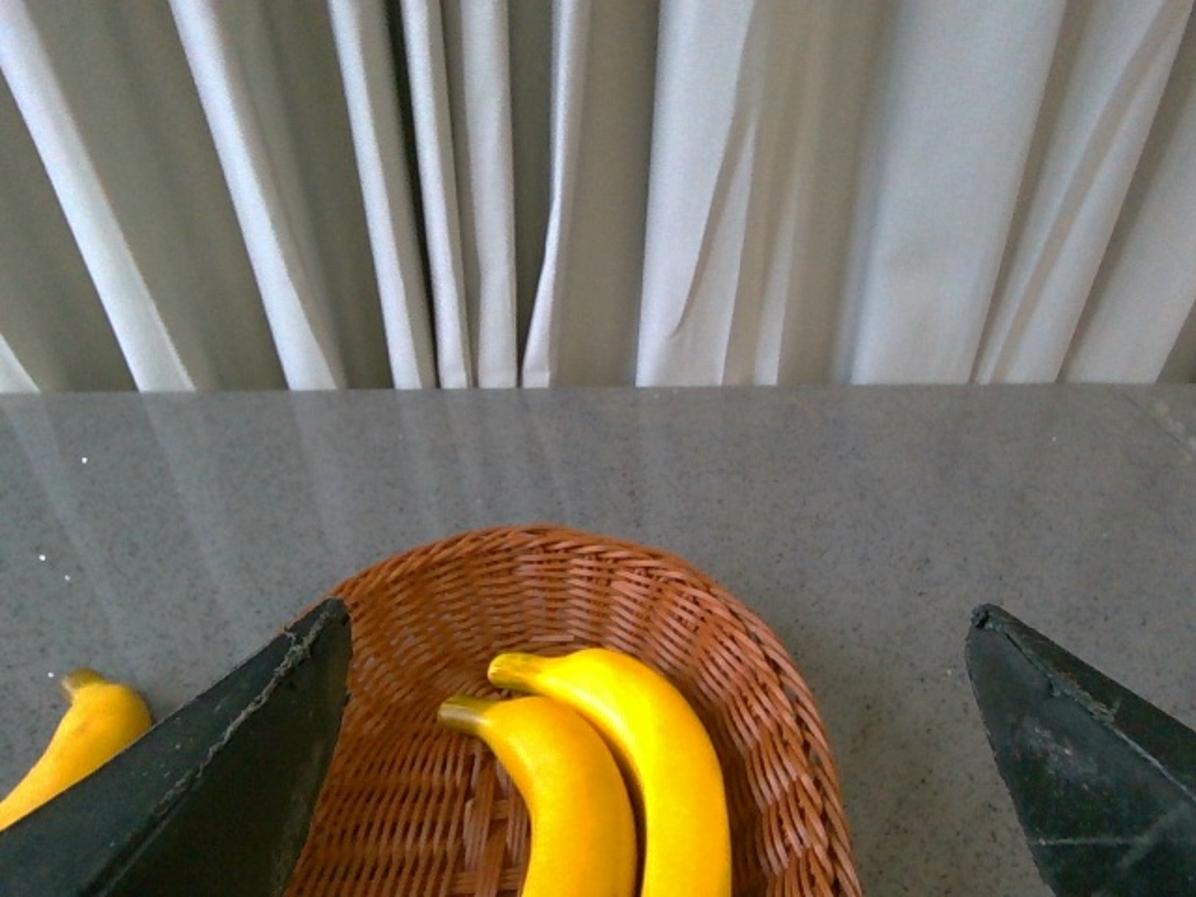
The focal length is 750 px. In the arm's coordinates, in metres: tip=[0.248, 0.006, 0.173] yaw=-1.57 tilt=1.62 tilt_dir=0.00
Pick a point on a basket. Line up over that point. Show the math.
Basket: at (421, 813)
Where the gripper would land: below the image
Gap right in the image ≈ -0.091 m
Gap up in the image ≈ 0.133 m
Image right, in the arm's axes = (cos(yaw), sin(yaw)) = (cos(-1.57), sin(-1.57)) = (0.001, -1.000)
Image up, in the arm's axes = (-sin(yaw), cos(yaw)) = (1.000, 0.001)
Move = gap right * image right + gap up * image up = -0.091 * (0.001, -1.000) + 0.133 * (1.000, 0.001) = (0.133, 0.091) m
New position = tip + move = (0.248, 0.006) + (0.133, 0.091) = (0.381, 0.097) m
Length of the move = sqrt(0.133^2 + 0.091^2) = 0.161 m
Already lined up (within 0.02 m)? 0.161 >= 0.02, so no
